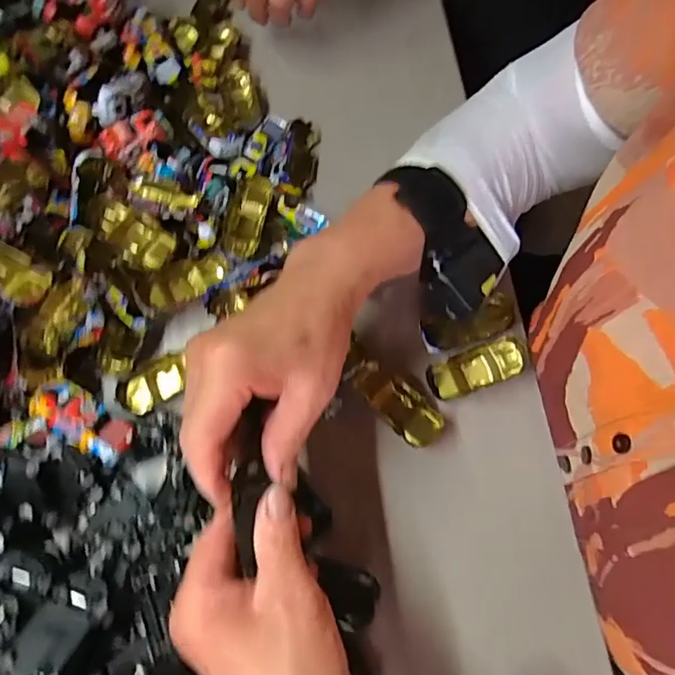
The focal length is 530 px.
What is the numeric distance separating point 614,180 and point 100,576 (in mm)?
368

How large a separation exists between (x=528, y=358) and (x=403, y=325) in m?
0.09

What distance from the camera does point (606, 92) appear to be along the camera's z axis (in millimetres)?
281

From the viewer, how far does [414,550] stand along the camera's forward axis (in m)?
0.32

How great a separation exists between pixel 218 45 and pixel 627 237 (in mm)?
376

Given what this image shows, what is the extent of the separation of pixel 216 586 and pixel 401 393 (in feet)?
0.55

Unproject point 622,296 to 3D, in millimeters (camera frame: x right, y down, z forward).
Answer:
(133, -19, 247)

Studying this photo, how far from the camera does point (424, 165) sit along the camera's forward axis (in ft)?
1.05

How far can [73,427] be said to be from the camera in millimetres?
318

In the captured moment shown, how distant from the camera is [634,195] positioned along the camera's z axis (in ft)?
0.80

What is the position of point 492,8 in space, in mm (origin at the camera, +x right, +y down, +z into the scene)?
(124, -262, 422)

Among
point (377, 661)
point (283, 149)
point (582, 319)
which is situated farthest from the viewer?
point (283, 149)

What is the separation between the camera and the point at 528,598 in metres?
0.31

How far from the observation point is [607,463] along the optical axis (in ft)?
0.85

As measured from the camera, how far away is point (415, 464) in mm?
335

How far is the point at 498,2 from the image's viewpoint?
1.377ft

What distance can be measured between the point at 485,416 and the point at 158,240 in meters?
0.26

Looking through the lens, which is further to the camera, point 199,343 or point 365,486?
point 365,486

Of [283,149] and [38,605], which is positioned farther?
[283,149]

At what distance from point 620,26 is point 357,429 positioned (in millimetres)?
260

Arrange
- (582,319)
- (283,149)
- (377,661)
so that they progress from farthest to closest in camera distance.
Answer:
(283,149), (377,661), (582,319)

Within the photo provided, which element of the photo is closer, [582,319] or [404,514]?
[582,319]

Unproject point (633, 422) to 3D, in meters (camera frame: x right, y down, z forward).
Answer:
(0.138, 0.040, 0.246)
